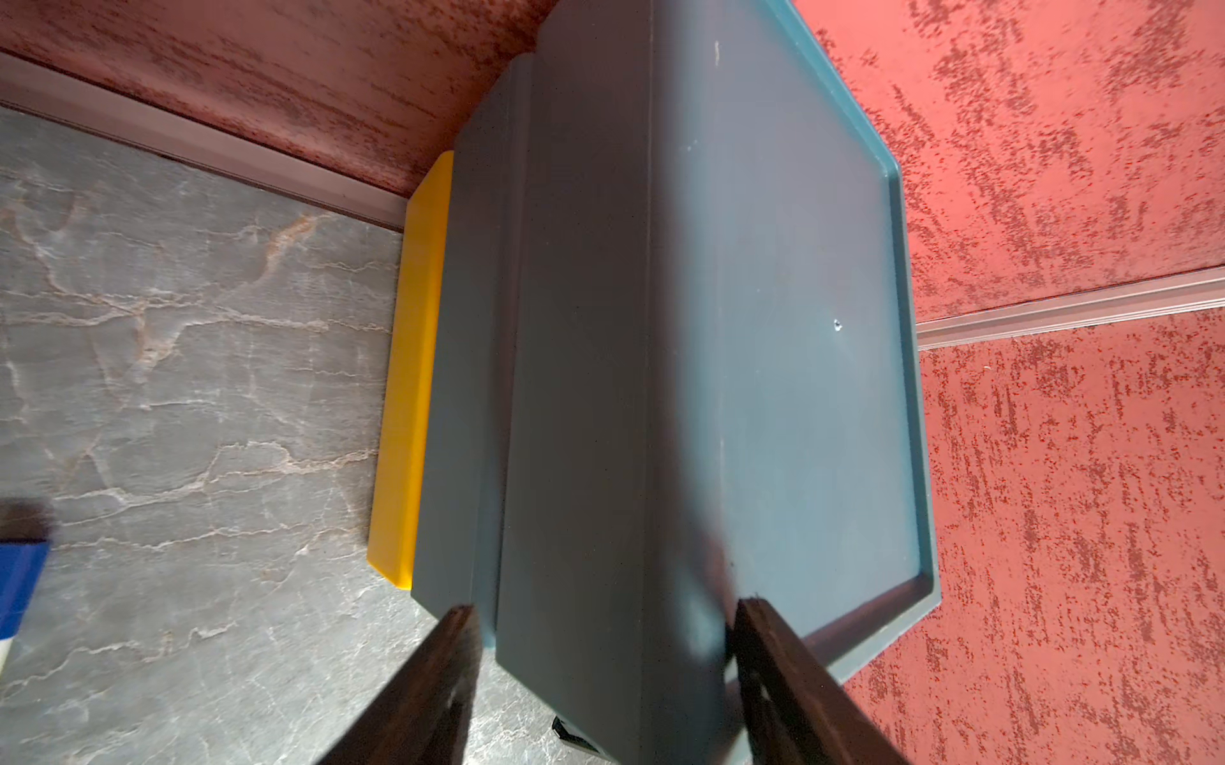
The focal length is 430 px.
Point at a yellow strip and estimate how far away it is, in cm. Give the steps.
Position in the image: (397, 519)
Edge pixels: (388, 579), (432, 166)
Span in pixels = sqrt((432 - 388)^2 + (579 - 166)^2) = 415 px
Actual span ≈ 19.7 cm
Distance from the camera = focal length * actual span / span in pixels = 430 * 19.7 / 415 = 20.4 cm
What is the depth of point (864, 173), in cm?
19.2
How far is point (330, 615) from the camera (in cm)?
22.9
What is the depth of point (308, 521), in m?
0.23
